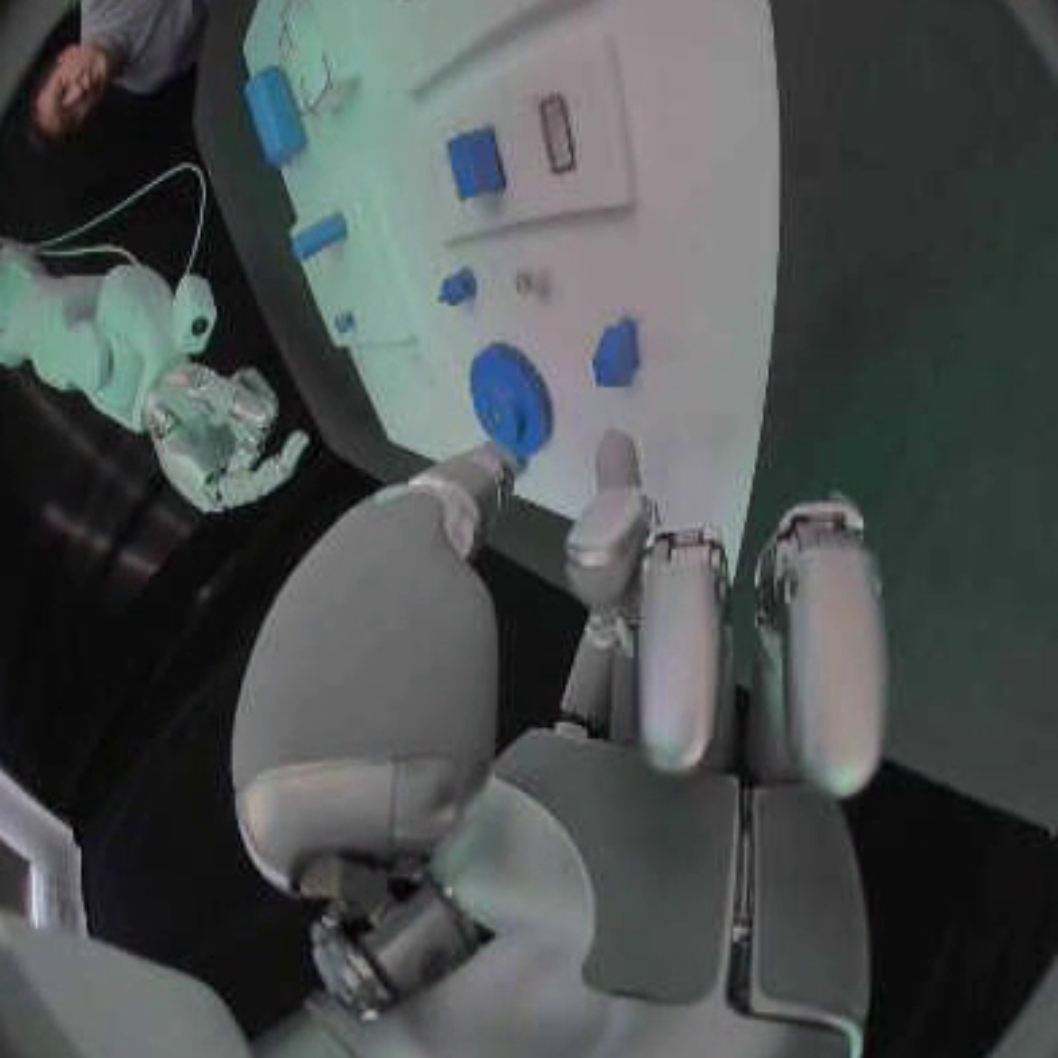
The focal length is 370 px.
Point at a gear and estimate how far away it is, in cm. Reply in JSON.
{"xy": [510, 396], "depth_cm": 20.5}
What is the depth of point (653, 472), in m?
0.199
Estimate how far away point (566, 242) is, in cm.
14.5
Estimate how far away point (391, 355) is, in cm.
29.5
